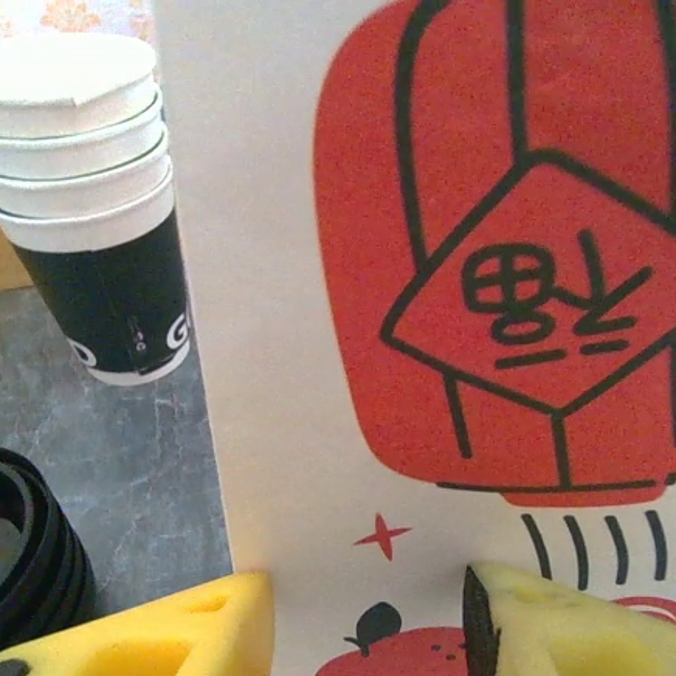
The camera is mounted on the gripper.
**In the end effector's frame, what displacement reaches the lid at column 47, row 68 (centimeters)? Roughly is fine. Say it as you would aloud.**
left by thirteen centimetres; up by eight centimetres; forward by twenty centimetres

